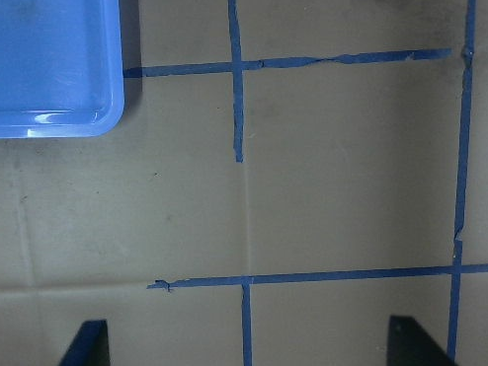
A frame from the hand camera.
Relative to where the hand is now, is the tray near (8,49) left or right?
Left
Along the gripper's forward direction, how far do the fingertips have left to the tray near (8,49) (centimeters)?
Approx. 33.0 cm
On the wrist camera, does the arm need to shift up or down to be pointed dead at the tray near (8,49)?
Up
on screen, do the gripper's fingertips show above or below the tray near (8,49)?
Below
